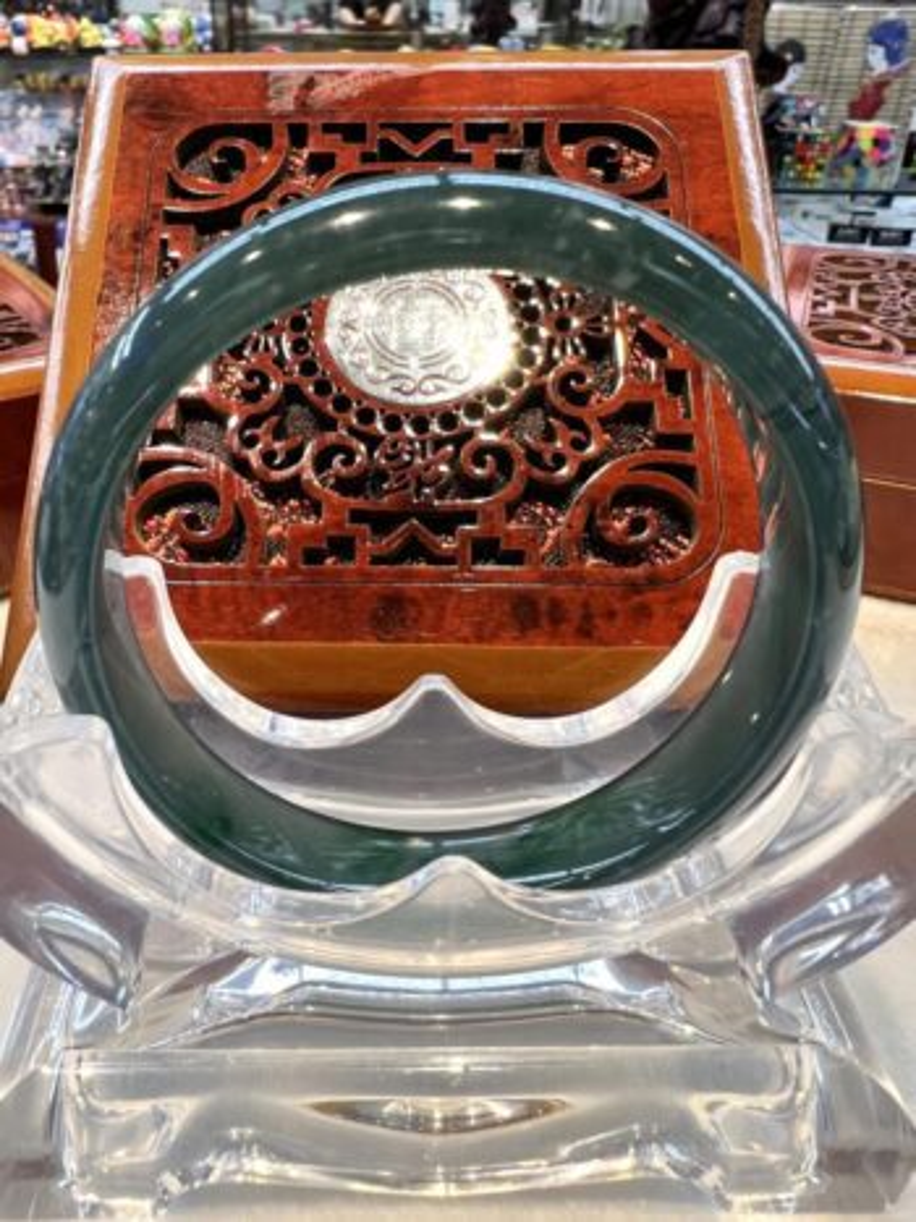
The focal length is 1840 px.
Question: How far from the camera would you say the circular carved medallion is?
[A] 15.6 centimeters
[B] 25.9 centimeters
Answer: B

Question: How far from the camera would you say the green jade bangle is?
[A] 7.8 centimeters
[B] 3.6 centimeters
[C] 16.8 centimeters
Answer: C

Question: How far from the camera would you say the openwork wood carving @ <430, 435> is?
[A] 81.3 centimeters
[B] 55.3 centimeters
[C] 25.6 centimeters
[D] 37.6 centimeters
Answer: C

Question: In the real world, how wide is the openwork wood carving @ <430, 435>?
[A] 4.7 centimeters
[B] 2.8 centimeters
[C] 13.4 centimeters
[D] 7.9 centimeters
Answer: D

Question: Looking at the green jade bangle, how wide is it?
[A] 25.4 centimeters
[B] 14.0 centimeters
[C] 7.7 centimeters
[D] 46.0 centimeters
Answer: C

